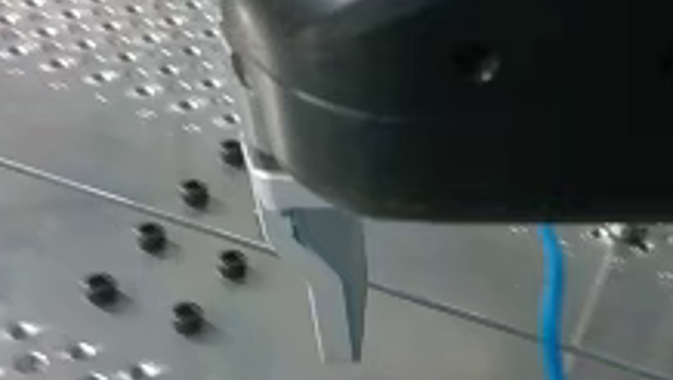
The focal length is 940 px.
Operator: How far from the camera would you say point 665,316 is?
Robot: 13.0 in
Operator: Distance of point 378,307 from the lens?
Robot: 12.6 in
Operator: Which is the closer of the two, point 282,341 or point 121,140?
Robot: Point 282,341
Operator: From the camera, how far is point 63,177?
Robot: 14.3 in
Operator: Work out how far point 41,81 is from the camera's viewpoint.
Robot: 16.3 in
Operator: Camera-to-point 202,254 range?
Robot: 13.2 in
